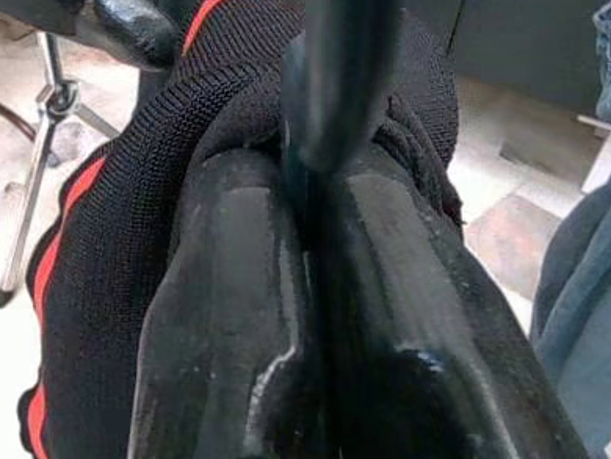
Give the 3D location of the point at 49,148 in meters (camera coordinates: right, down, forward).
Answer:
(-0.415, -0.132, 0.976)

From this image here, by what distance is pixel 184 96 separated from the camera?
0.093 m

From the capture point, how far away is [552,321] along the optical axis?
0.608 meters

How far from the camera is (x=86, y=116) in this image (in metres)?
1.043

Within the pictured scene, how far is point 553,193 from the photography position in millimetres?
1252

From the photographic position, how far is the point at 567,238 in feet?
2.571

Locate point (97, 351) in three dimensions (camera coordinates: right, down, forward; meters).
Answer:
(-0.035, 0.021, 0.104)

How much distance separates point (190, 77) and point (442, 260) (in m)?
0.053

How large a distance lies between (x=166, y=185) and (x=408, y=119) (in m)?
0.041

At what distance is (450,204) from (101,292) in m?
0.059

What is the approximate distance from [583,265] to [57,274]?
516 millimetres

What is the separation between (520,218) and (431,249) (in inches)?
47.00

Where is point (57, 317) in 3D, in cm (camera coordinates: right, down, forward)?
(-4.4, 1.6, 10.7)

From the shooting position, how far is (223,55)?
10.0cm

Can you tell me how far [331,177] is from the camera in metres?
0.072

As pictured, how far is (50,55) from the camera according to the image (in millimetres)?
912

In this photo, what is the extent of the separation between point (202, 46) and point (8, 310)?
102.4 cm

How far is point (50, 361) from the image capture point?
0.362ft
